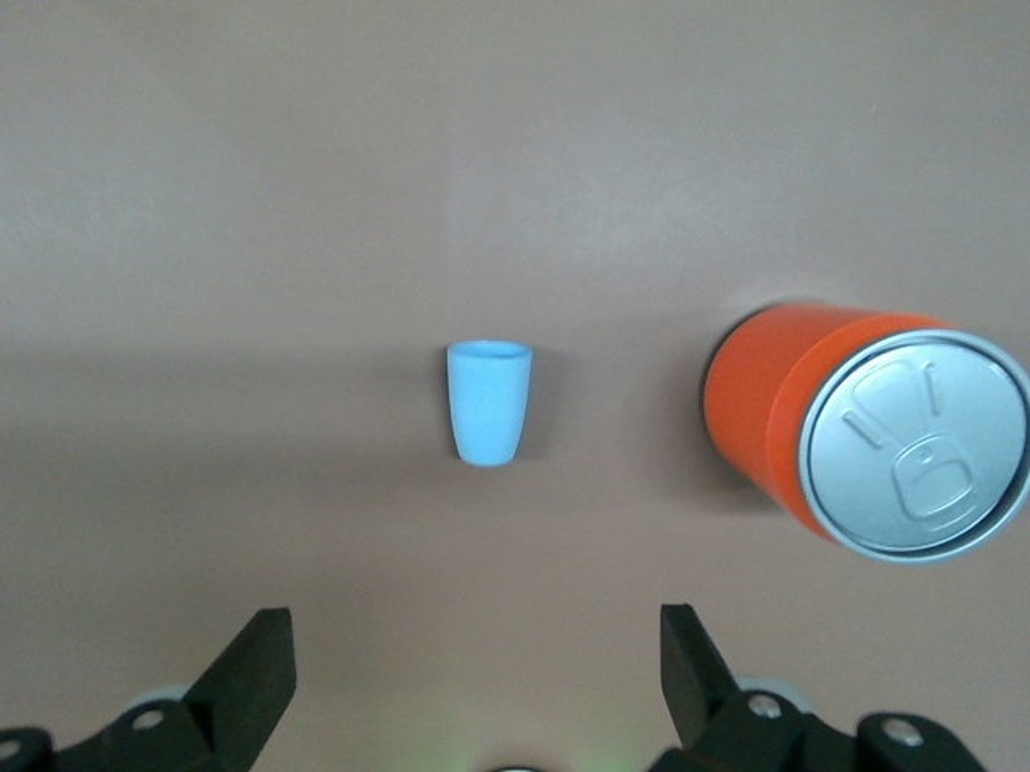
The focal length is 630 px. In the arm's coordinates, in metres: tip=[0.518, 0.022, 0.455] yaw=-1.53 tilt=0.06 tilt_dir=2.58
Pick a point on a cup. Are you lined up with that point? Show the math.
Cup: at (488, 370)
Where the gripper would land: (518, 380)
Error right in the picture ≈ -0.027 m
Error up in the picture ≈ 0.010 m
Picture right, in the arm's axes = (cos(yaw), sin(yaw)) = (cos(-1.53), sin(-1.53)) = (0.041, -0.999)
Picture up, in the arm's axes = (-sin(yaw), cos(yaw)) = (0.999, 0.041)
Move = error right * picture right + error up * picture up = -0.027 * (0.041, -0.999) + 0.010 * (0.999, 0.041) = (0.009, 0.027) m
Target = tip + move = (0.518, 0.022) + (0.009, 0.027) = (0.527, 0.049) m
Length of the move = sqrt(0.009^2 + 0.027^2) = 0.028 m
Lined up (within 0.02 m)? 0.028 >= 0.02, so no
